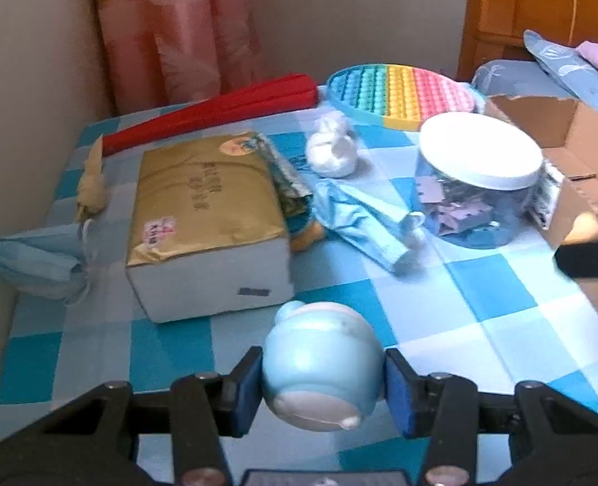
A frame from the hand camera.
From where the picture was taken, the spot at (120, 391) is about 90 millimeters away.
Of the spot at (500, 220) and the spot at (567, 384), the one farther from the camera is the spot at (500, 220).
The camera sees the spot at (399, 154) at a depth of 410 millimeters.
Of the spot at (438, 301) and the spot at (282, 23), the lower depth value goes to the spot at (438, 301).
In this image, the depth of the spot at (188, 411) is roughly 84 millimeters.
